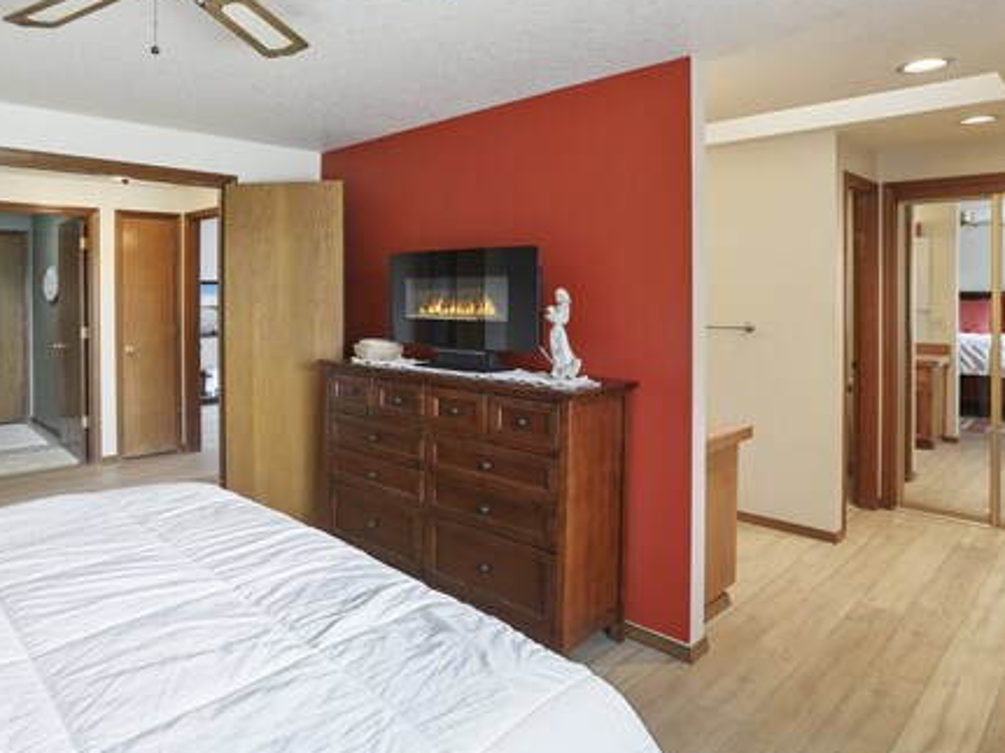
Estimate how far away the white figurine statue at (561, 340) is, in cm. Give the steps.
Edge pixels: (556, 288), (571, 381)
Real size: about 39.4 cm
Size in the image = sqrt((571 - 556)^2 + (381 - 288)^2) = 94 px
Focal length: about 690 px
Depth = focal length * real size / size in the image = 690 * 39.4 / 94 = 289.2 cm
